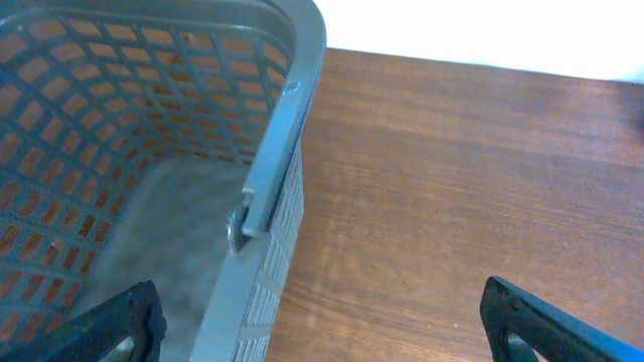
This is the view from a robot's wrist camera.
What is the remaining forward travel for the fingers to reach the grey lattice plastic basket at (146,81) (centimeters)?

28.0 cm.

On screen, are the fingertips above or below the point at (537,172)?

Below.

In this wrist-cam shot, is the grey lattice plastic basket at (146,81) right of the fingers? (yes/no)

No

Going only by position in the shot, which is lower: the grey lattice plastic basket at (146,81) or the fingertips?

The fingertips.

